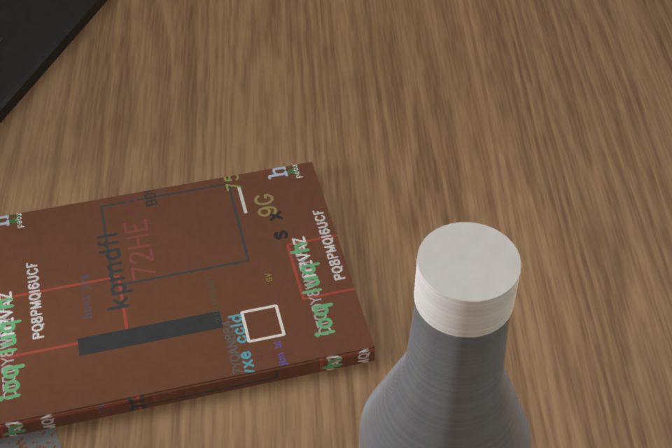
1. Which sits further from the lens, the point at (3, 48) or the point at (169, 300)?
I think the point at (3, 48).
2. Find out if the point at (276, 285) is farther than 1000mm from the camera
No.
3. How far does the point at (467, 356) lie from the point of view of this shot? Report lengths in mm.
The camera is 332mm from the point at (467, 356).
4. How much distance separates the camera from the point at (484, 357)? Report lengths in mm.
It's roughly 335mm from the lens.
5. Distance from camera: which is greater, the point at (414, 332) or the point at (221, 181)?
The more distant is the point at (221, 181).
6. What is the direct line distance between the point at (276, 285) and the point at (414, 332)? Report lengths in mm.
About 261mm apart.
